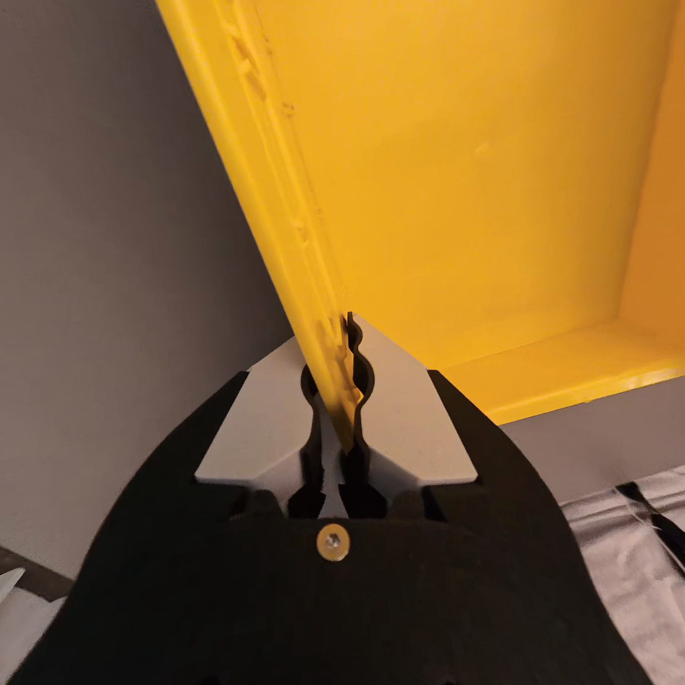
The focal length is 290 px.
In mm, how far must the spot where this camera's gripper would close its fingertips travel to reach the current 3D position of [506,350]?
139

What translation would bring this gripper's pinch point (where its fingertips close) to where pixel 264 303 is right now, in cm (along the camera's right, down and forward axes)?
(-4.9, -1.1, 3.1)

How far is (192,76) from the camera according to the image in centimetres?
6.2

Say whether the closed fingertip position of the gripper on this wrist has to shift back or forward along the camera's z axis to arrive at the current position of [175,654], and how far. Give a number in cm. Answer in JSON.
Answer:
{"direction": "back", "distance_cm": 11.4}

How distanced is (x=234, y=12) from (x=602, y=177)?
0.196 meters

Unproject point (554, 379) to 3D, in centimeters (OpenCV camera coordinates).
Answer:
(13.3, 2.3, 18.1)

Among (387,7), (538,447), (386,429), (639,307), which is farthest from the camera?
(538,447)

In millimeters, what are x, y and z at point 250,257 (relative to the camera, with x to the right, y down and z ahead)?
(-54, -50, 169)

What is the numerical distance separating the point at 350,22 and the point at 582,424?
1.090 feet

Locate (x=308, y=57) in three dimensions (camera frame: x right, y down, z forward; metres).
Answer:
(-0.015, -0.125, 0.126)

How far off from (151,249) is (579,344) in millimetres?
279

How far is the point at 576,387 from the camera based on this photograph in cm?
17.3

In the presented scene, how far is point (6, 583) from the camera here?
147.7 cm

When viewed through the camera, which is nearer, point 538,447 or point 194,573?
point 194,573

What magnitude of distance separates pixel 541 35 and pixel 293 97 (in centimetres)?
11.6

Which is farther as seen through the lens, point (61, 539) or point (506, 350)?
point (61, 539)

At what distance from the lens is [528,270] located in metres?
0.187

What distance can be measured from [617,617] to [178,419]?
465mm

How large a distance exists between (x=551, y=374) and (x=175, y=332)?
24.5cm

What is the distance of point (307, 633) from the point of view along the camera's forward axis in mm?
41

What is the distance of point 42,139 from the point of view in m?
0.136

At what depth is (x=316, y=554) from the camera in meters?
0.049

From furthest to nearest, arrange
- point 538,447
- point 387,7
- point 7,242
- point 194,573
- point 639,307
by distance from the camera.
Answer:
point 538,447 > point 639,307 > point 7,242 > point 387,7 > point 194,573

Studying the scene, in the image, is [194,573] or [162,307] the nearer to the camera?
[194,573]

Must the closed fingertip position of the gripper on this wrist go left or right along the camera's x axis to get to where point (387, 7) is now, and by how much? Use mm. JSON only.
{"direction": "right", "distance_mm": 20}

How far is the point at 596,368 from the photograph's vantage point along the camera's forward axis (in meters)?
0.178

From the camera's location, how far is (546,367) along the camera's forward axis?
0.625 feet
